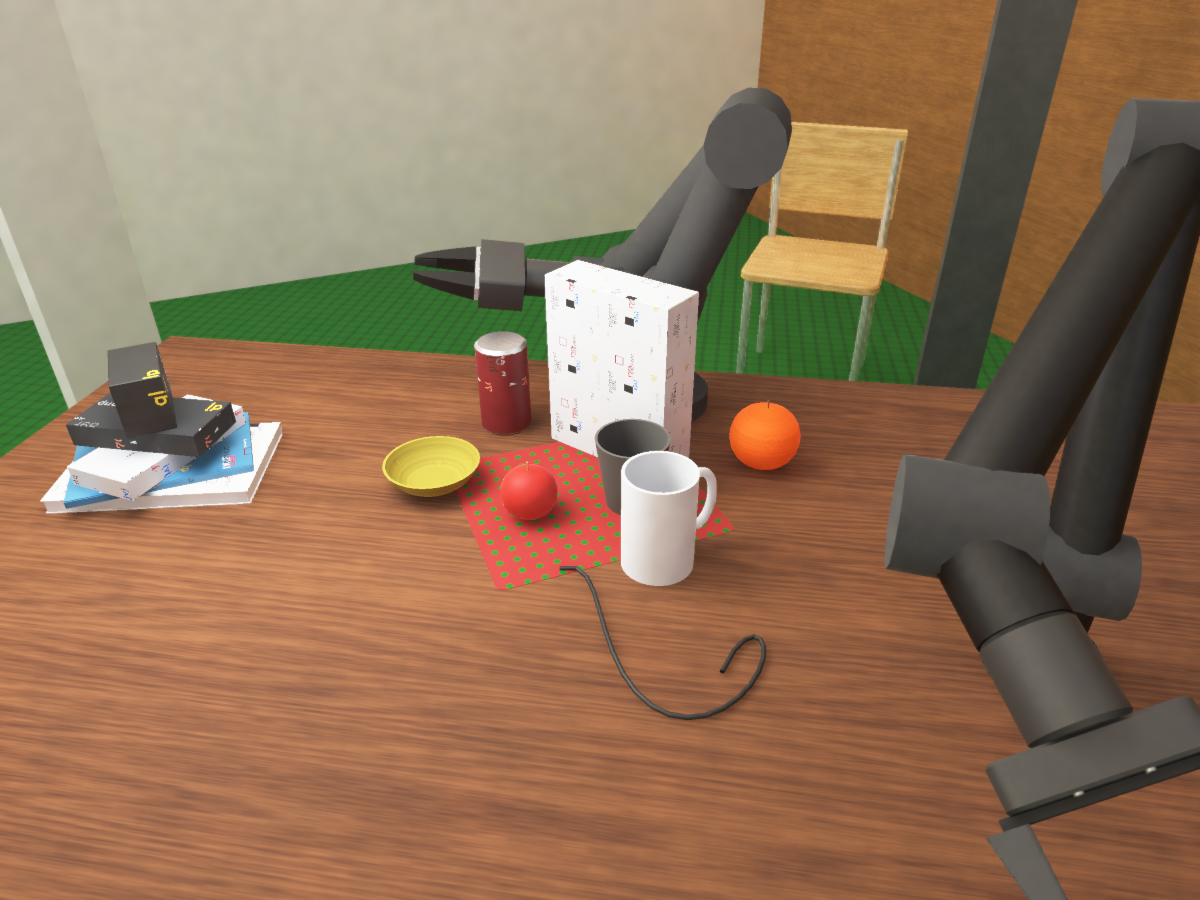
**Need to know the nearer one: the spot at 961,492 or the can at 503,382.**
The spot at 961,492

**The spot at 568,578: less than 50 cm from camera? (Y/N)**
N

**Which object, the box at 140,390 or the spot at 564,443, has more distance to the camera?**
The spot at 564,443

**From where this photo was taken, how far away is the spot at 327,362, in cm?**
128 cm

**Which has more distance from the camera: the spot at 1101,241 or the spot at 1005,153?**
The spot at 1005,153

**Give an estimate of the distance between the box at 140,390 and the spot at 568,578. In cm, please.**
51 cm

